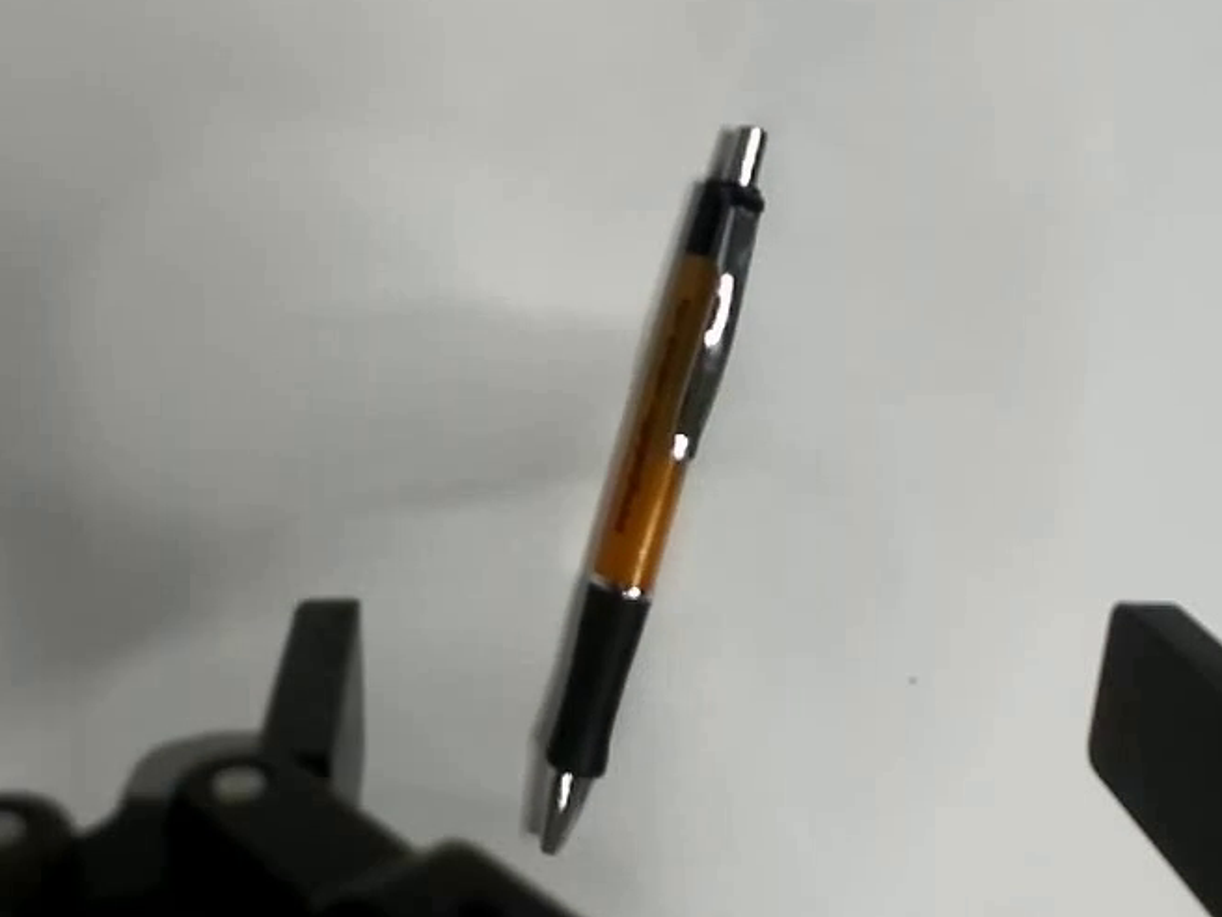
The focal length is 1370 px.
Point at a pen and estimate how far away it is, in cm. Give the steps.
Pixel: (686, 356)
Opposite edges: (540, 840), (754, 128)
Apparent size = √((754 - 540)² + (840 - 128)²) = 743 px
Actual size ≈ 14.0 cm
Distance = focal length · actual size / apparent size = 1370 · 14.0 / 743 = 25.8 cm
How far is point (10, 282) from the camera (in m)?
0.226
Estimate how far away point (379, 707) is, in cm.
25.7
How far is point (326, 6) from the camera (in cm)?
22.7
